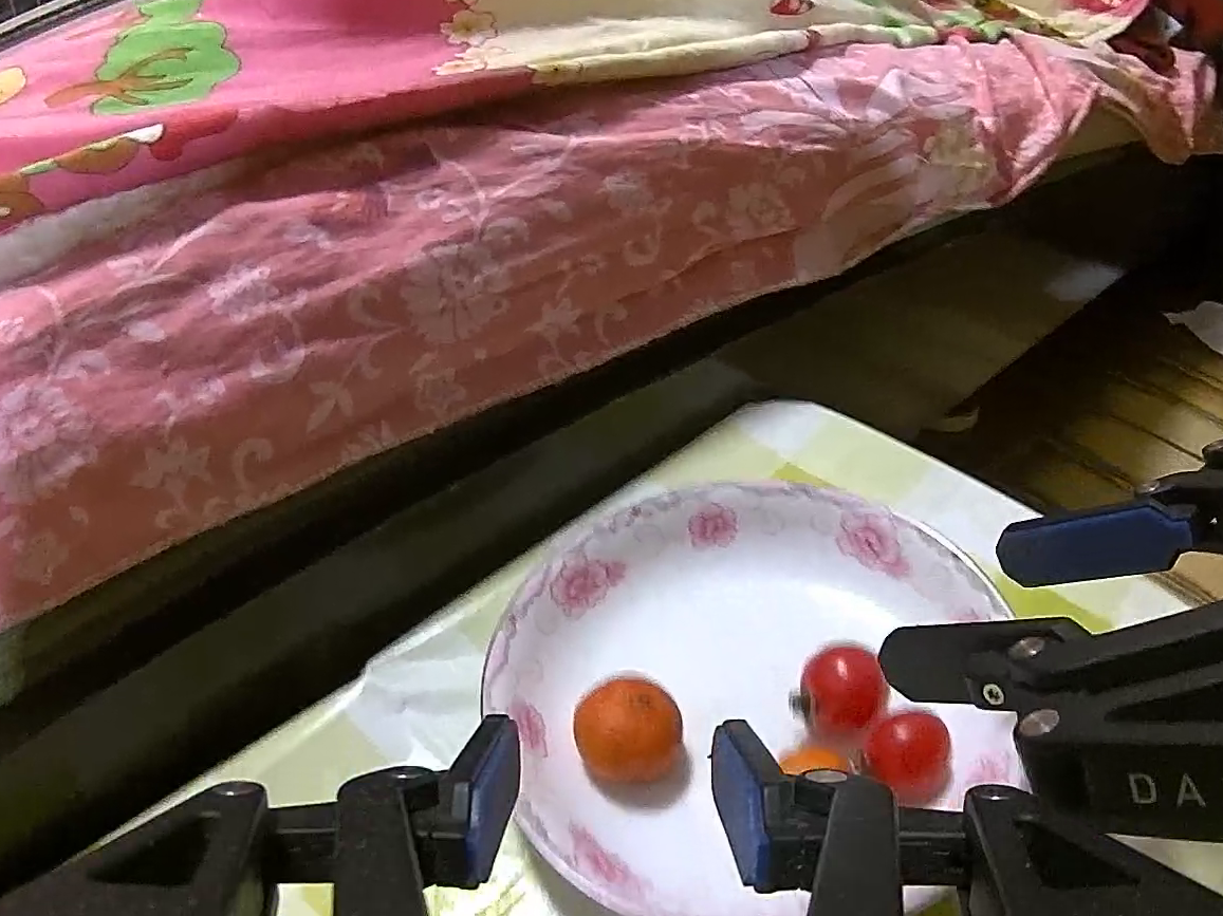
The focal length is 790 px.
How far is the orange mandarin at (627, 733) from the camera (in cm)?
24.7
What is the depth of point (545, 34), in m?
0.323
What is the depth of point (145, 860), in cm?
7.1
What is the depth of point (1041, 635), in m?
0.126
